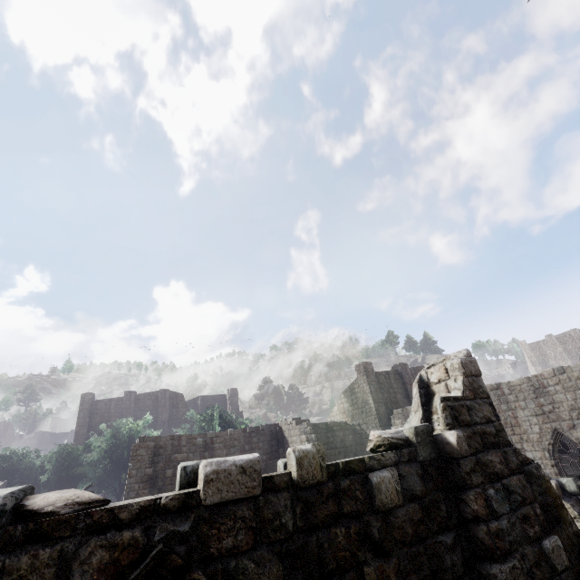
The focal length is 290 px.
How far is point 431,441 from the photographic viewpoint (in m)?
4.25

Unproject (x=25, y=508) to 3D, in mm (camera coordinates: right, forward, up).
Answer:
(-2188, 2402, -1813)

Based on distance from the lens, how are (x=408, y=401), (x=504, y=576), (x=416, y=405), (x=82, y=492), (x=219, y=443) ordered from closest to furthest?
(x=82, y=492) → (x=504, y=576) → (x=416, y=405) → (x=219, y=443) → (x=408, y=401)

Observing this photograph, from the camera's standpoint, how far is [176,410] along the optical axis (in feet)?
131

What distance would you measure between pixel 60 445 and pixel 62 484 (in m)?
3.34

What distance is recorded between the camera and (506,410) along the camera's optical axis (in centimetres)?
1725

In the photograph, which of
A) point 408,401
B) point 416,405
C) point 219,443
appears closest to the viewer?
point 416,405

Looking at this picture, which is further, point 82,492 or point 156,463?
point 156,463

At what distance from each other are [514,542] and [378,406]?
25.5 metres

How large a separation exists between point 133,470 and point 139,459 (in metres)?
0.64

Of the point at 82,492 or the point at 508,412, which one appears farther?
the point at 508,412

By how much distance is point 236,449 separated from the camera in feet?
68.6

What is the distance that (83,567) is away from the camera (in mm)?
2270

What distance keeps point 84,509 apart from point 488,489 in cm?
476

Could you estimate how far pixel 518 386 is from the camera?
16.8 metres

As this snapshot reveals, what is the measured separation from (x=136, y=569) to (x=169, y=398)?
42.8 m

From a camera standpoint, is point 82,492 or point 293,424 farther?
point 293,424

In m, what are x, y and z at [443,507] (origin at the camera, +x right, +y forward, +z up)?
(2.05, 3.86, -2.90)

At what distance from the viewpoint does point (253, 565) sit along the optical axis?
273cm

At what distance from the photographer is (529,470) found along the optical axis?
486 centimetres

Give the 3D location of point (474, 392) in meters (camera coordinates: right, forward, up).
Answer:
(3.06, 4.80, -1.70)

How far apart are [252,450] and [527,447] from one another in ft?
55.9

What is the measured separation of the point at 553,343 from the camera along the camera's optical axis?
62.8 m
